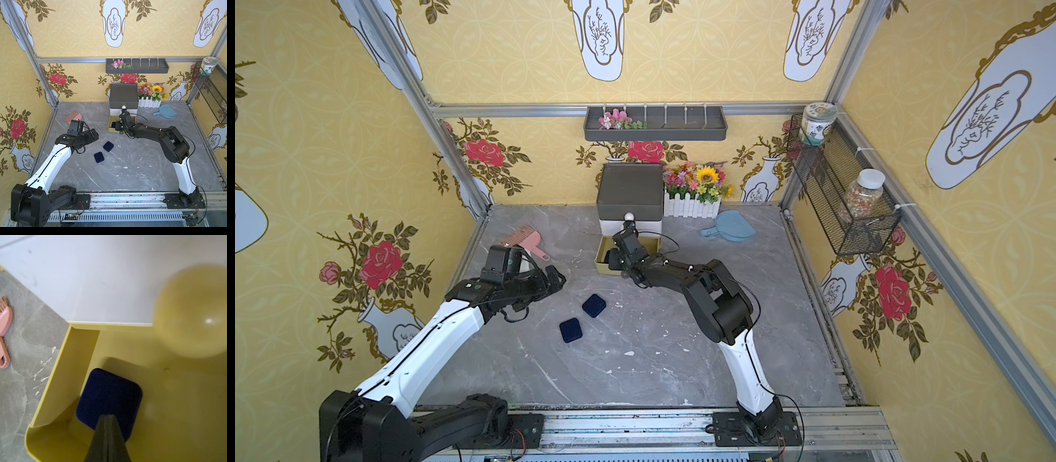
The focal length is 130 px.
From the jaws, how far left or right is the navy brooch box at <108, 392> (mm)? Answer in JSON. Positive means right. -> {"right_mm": 3}
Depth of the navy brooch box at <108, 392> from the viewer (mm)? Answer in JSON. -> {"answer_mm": 128}
